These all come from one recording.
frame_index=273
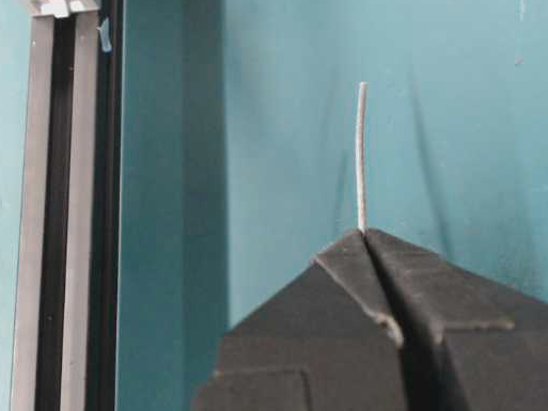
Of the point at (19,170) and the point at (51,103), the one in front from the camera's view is the point at (51,103).
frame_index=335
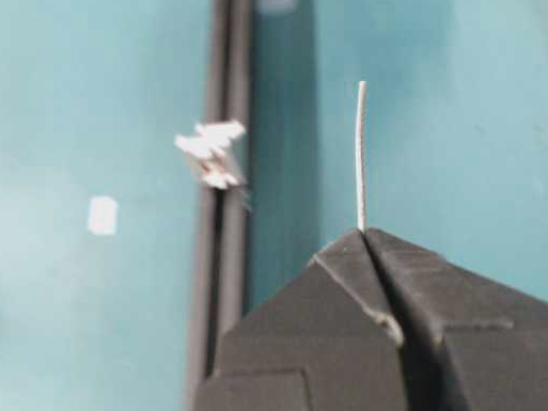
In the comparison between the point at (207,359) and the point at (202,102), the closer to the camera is the point at (207,359).
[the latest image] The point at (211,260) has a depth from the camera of 268 millimetres.
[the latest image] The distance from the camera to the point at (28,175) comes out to 354 millimetres.
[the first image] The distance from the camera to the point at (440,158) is 207 millimetres.
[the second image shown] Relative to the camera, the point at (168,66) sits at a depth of 374 millimetres.
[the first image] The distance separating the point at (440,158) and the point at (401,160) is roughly 12 millimetres.
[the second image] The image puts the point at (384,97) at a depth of 338 millimetres.
